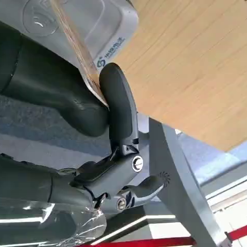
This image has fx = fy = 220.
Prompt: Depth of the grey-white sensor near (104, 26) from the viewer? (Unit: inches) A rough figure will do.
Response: roughly 7 in

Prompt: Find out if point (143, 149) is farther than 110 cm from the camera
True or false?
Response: true

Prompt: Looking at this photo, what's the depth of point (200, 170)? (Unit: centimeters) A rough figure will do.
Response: roughly 286 cm

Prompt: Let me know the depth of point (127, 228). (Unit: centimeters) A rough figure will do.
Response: roughly 337 cm

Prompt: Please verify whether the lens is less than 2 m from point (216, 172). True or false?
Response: false

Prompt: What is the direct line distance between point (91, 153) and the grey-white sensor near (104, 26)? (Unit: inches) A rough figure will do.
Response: roughly 68 in

